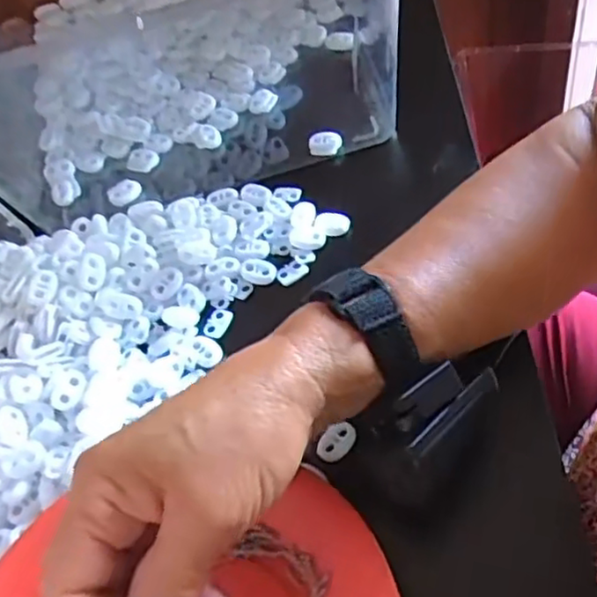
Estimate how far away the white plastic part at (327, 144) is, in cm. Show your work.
Edges: (308, 144), (342, 144)
Actual span ≈ 2.4 cm
Apparent span = 342 - 308 = 34 px
Focal length ≈ 650 px
Depth = focal length · actual span / apparent span = 650 · 2.4 / 34 = 45.9 cm
